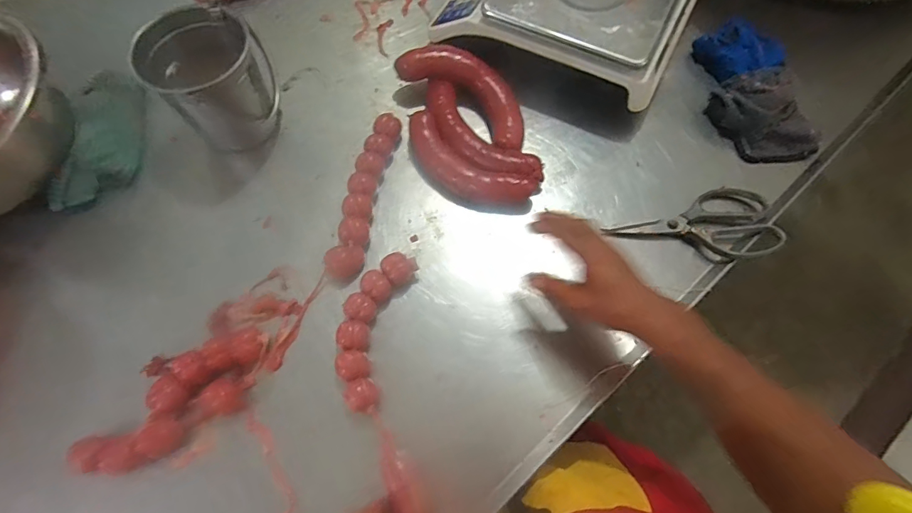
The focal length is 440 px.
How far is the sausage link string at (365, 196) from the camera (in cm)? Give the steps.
Edges: (389, 112), (337, 281)
Physical span ~ 23.0 cm
Apparent span = sqrt((389 - 337)**2 + (281 - 112)**2) = 177 px
Distance from the camera = focal length * physical span / apparent span = 440 * 23.0 / 177 = 57.2 cm
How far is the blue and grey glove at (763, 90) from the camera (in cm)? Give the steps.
Edges: (733, 17), (790, 162)
Physical span ~ 21.7 cm
Apparent span = sqrt((790 - 733)**2 + (162 - 17)**2) = 156 px
Distance from the camera = focal length * physical span / apparent span = 440 * 21.7 / 156 = 61.2 cm
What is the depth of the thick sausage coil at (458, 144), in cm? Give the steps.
Edges: (432, 44), (496, 206)
Physical span ~ 23.7 cm
Apparent span = sqrt((496 - 432)**2 + (206 - 44)**2) = 174 px
Distance from the camera = focal length * physical span / apparent span = 440 * 23.7 / 174 = 59.9 cm
